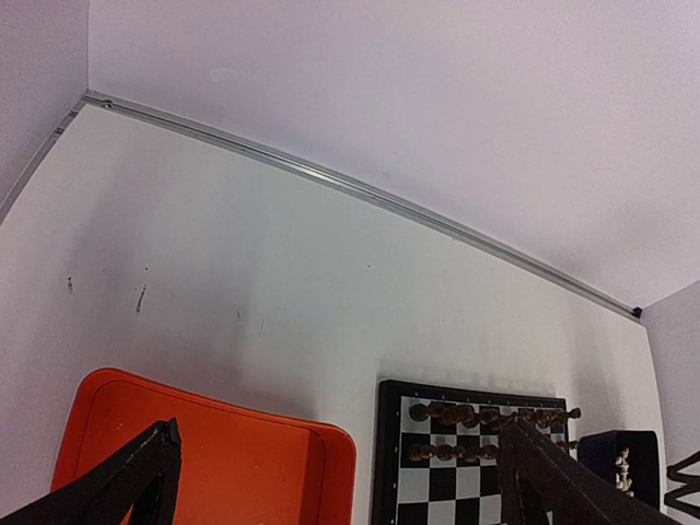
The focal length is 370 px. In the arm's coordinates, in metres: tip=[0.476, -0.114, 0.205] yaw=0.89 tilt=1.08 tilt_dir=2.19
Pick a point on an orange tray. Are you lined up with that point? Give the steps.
Orange tray: at (256, 467)
Where the gripper would land if lowered vertically: (219, 455)
Gap right in the image ≈ 0.028 m
Gap up in the image ≈ -0.007 m
Image right, in the arm's axes = (cos(yaw), sin(yaw)) = (cos(0.89), sin(0.89)) = (0.629, 0.777)
Image up, in the arm's axes = (-sin(yaw), cos(yaw)) = (-0.777, 0.629)
Move = gap right · image right + gap up · image up = 0.028 · (0.629, 0.777) + (-0.007) · (-0.777, 0.629) = (0.023, 0.017) m
Target = tip + move = (0.476, -0.114) + (0.023, 0.017) = (0.499, -0.097) m
Length of the move = √(0.023² + 0.017²) = 0.029 m
Lined up (within 0.02 m)? 0.029 ≥ 0.02, so no
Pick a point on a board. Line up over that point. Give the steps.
Board: at (431, 491)
Where the gripper would land if lowered vertically: (219, 455)
Gap right in the image ≈ 0.179 m
Gap up in the image ≈ -0.029 m
Image right, in the arm's axes = (cos(yaw), sin(yaw)) = (cos(0.89), sin(0.89)) = (0.629, 0.777)
Image up, in the arm's axes = (-sin(yaw), cos(yaw)) = (-0.777, 0.629)
Move = gap right · image right + gap up · image up = 0.179 · (0.629, 0.777) + (-0.029) · (-0.777, 0.629) = (0.135, 0.121) m
Target = tip + move = (0.476, -0.114) + (0.135, 0.121) = (0.611, 0.007) m
Length of the move = √(0.135² + 0.121²) = 0.181 m
Lined up before moving (within 0.02 m)? 0.181 ≥ 0.02, so no
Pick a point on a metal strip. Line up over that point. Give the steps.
Metal strip: at (178, 125)
Where the gripper would land if lowered vertically: (219, 455)
Gap right in the image ≈ -0.105 m
Gap up in the image ≈ 0.327 m
Image right, in the arm's axes = (cos(yaw), sin(yaw)) = (cos(0.89), sin(0.89)) = (0.629, 0.777)
Image up, in the arm's axes = (-sin(yaw), cos(yaw)) = (-0.777, 0.629)
Move = gap right · image right + gap up · image up = -0.105 · (0.629, 0.777) + 0.327 · (-0.777, 0.629) = (-0.320, 0.124) m
Target = tip + move = (0.476, -0.114) + (-0.320, 0.124) = (0.156, 0.010) m
Length of the move = √((-0.320)² + 0.124²) = 0.343 m
Lined up before moving (within 0.02 m)? 0.343 ≥ 0.02, so no
